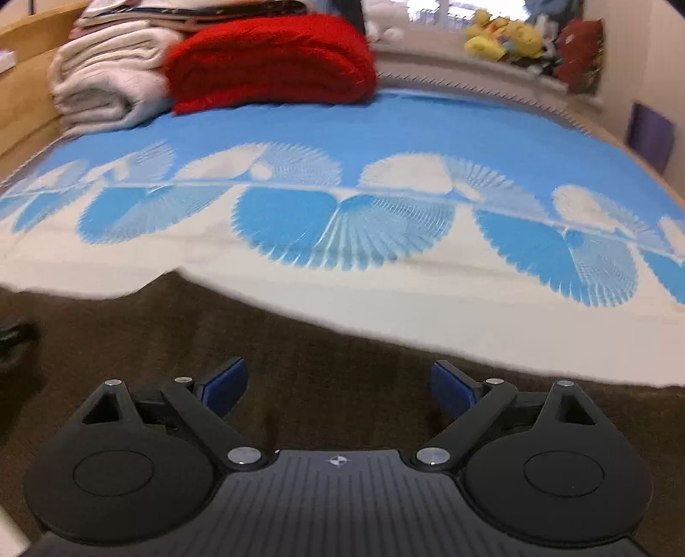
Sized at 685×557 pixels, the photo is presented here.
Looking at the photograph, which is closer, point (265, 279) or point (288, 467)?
point (288, 467)

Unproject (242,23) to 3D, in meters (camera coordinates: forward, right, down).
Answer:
(0.571, -0.243, -0.662)

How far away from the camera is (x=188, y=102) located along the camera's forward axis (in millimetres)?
710

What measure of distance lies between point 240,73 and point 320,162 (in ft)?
1.463

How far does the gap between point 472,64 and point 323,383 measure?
1.272m

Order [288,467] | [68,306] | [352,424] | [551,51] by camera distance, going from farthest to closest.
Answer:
[551,51] > [68,306] > [352,424] > [288,467]

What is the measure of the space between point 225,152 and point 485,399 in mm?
558

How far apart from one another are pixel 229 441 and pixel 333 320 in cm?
19.7

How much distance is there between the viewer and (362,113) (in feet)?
2.145

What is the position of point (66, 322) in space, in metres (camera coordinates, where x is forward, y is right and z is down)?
(0.215, -0.252, 0.033)

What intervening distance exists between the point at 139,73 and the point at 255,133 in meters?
0.515

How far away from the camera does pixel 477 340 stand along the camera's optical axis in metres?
0.243

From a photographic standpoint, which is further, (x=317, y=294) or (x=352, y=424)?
(x=317, y=294)

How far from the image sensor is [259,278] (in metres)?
0.292

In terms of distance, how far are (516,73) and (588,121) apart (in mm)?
349

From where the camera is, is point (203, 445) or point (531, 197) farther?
point (531, 197)

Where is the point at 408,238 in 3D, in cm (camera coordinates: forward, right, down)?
(33.3, 7.3, -5.2)

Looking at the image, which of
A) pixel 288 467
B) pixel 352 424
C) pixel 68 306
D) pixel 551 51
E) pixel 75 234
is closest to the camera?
pixel 288 467

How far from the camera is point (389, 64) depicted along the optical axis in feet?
3.231

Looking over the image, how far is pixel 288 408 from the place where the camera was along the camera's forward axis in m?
0.176

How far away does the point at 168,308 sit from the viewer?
0.225 m

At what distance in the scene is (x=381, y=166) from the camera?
45.3 centimetres

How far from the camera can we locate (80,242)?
0.342 m
